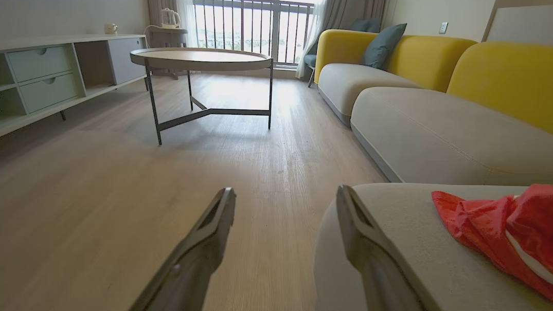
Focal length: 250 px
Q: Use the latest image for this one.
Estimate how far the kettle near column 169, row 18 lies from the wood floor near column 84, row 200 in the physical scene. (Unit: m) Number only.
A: 2.81
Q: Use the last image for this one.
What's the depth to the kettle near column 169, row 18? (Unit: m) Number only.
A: 3.06
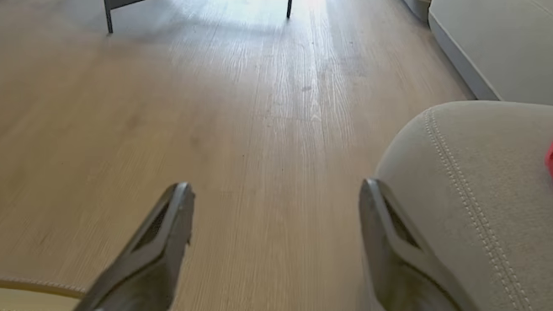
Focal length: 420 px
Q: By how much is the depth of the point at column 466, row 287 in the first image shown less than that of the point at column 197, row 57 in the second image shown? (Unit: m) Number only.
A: 1.03
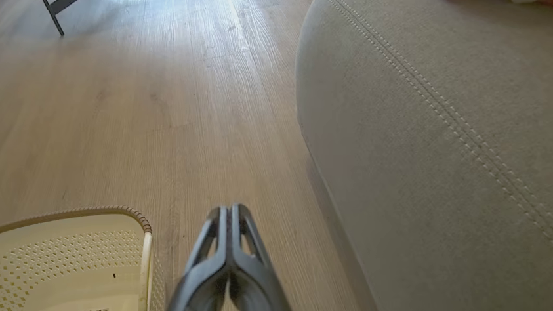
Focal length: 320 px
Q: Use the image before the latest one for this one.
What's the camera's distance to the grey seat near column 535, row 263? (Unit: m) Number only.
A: 0.30
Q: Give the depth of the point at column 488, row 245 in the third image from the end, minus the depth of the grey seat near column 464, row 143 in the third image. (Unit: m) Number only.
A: 0.06
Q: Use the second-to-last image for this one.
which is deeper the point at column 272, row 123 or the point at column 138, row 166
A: point at column 272, row 123
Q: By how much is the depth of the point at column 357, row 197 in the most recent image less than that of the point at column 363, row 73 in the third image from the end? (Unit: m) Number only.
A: 1.52
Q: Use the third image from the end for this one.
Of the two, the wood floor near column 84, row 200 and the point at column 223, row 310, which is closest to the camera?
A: point at column 223, row 310
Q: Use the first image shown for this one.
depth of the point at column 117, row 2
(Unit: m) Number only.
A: 2.49
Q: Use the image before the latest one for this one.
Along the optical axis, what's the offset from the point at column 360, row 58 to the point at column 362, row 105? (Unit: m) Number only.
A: -0.24
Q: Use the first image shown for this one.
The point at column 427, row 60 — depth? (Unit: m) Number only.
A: 1.72
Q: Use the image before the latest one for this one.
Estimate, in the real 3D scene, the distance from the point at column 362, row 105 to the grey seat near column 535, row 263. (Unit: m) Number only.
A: 0.88
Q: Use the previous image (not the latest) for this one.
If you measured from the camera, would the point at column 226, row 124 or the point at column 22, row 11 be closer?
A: point at column 226, row 124
